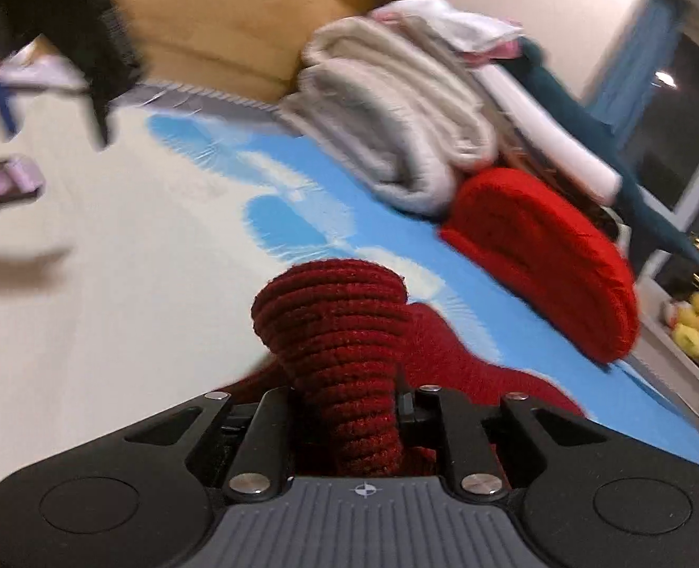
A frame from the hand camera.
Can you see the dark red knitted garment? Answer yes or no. Yes.
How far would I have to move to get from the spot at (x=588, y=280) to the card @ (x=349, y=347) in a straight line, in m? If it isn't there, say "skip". skip
